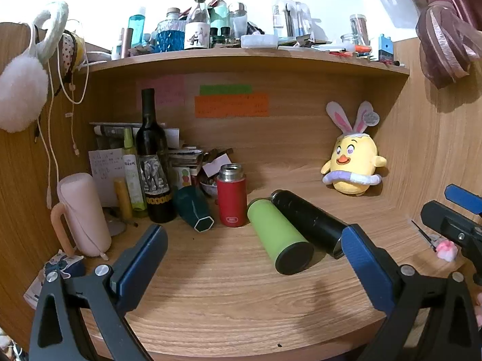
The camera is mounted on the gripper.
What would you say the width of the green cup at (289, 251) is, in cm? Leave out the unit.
5.9
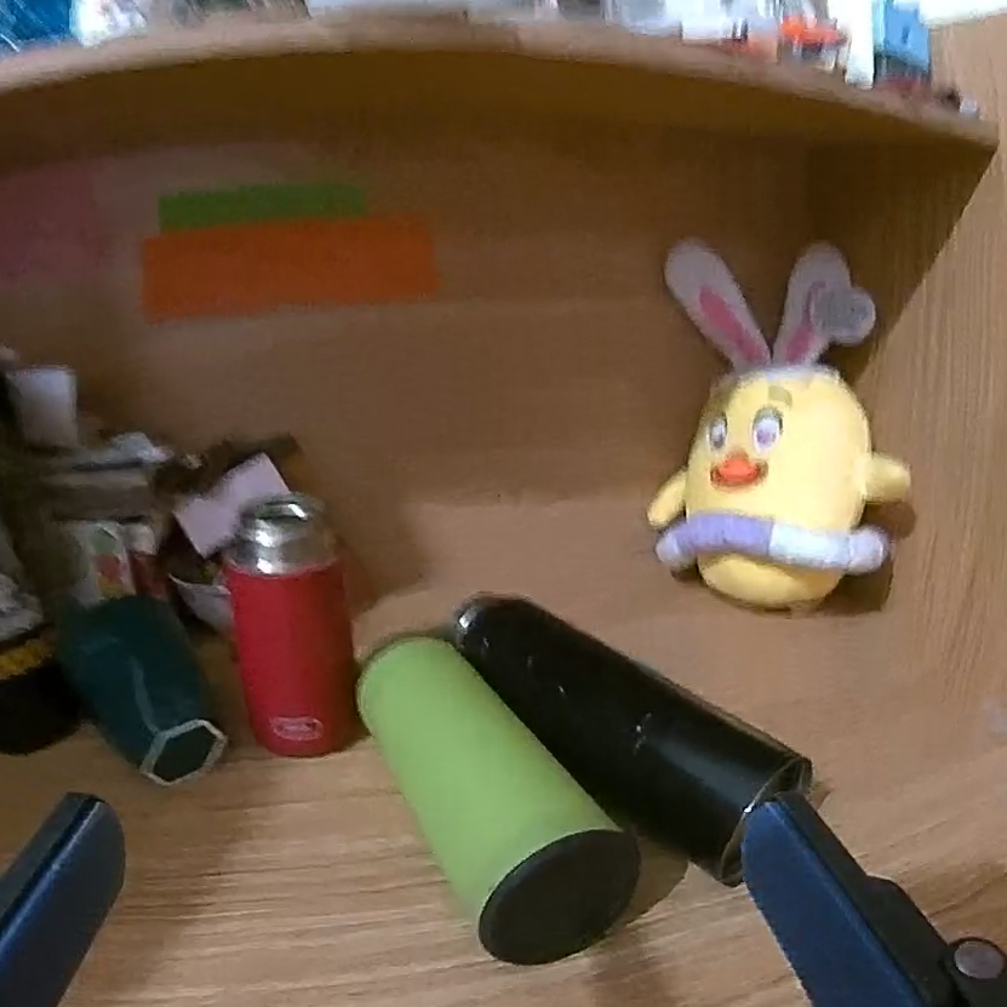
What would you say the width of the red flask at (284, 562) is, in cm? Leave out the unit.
5.7
